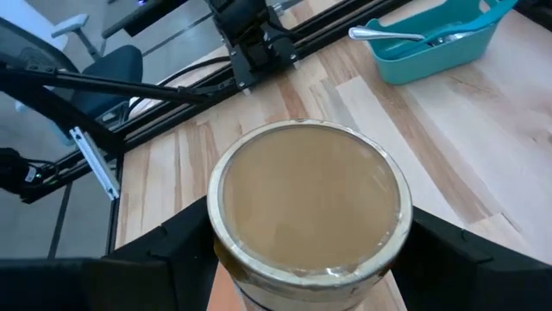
gripper opening for the lid at (310, 199) - 2.3 inches
depth at the lid at (310, 199) - 3.3 inches
